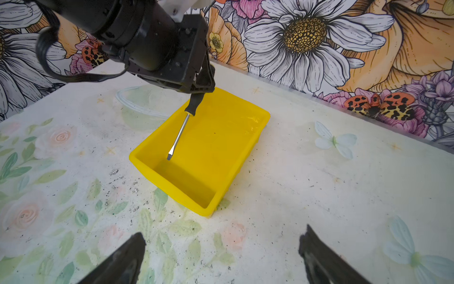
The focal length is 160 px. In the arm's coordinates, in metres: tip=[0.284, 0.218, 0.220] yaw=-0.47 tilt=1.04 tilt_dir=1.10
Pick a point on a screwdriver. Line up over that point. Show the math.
Screwdriver: at (196, 99)
Spot straight below the gripper: (221, 252)
Error right in the picture ~ -0.036 m
Error up in the picture ~ 0.176 m
Picture right, in the arm's axes = (cos(yaw), sin(yaw)) = (cos(-0.47), sin(-0.47)) = (0.892, -0.453)
Picture up, in the arm's axes = (-sin(yaw), cos(yaw)) = (0.453, 0.892)
Move = error right * picture right + error up * picture up = -0.036 * (0.892, -0.453) + 0.176 * (0.453, 0.892) = (0.048, 0.173) m
Goal = tip + move = (0.284, 0.218) + (0.048, 0.173) = (0.332, 0.391) m
Distance to move = sqrt(0.048**2 + 0.173**2) = 0.180 m
Lined up already (within 0.02 m)? 0.180 >= 0.02, so no
